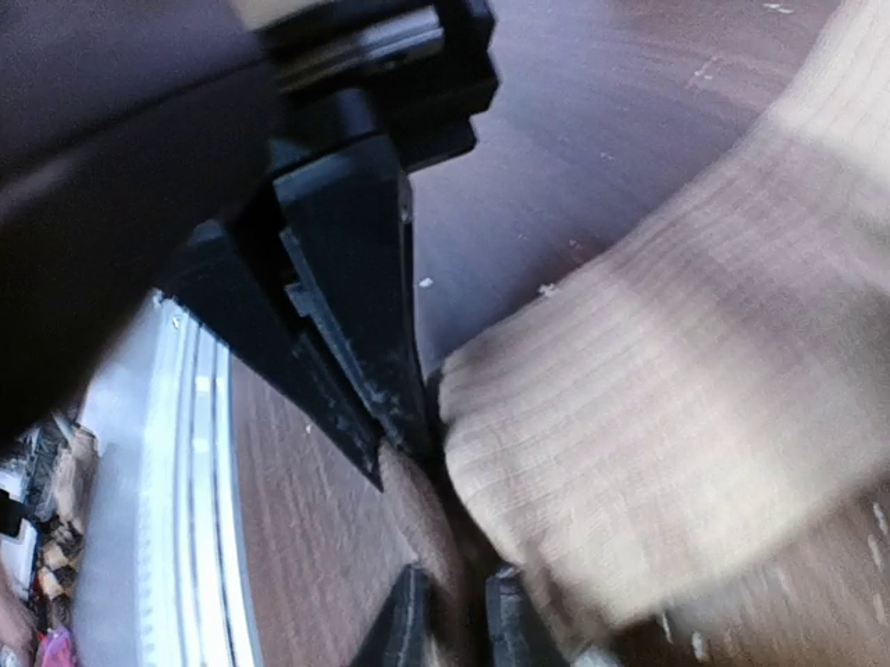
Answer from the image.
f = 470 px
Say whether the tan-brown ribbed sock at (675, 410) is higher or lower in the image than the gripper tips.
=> The tan-brown ribbed sock at (675, 410) is higher in the image.
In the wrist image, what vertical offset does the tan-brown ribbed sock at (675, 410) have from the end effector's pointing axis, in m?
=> Should be 0.039 m up.
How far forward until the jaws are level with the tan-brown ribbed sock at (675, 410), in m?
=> It's 0.008 m.
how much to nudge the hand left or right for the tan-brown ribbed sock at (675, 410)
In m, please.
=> Should be 0.042 m right.
